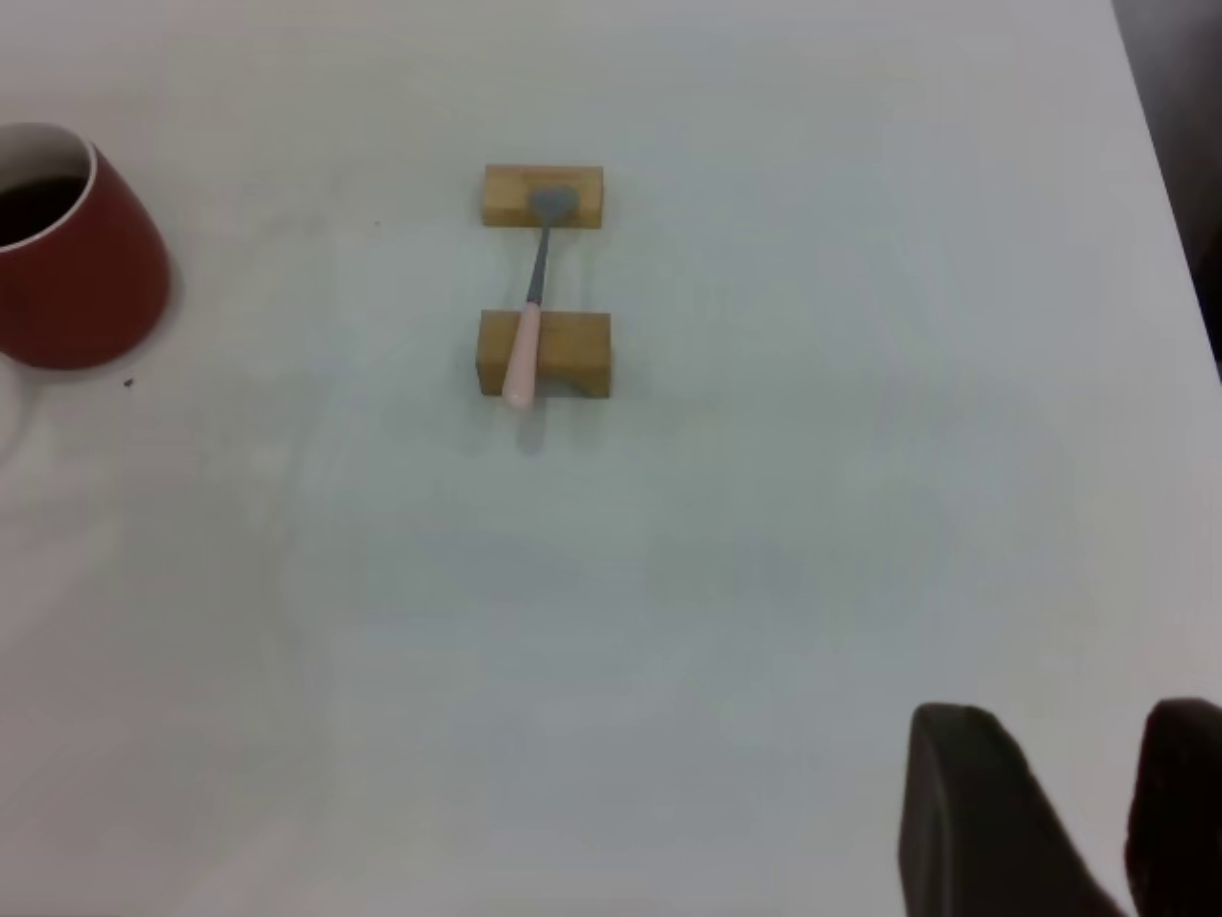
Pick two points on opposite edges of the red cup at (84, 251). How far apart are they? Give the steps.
Physical size ≈ 10.5 cm
Edges: (84, 140), (84, 367)
Size in pixels = 367 − 140 = 227 px
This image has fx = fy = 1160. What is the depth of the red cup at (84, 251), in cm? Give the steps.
Depth = focal length × physical size / size in pixels = 1160 × 10.5 / 227 = 53.7 cm
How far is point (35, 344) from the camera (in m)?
0.541
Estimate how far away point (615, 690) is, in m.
0.481
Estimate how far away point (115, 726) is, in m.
0.472
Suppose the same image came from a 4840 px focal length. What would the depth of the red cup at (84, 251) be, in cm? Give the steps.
Depth = focal length × physical size / size in pixels = 4840 × 10.5 / 227 = 223.9 cm
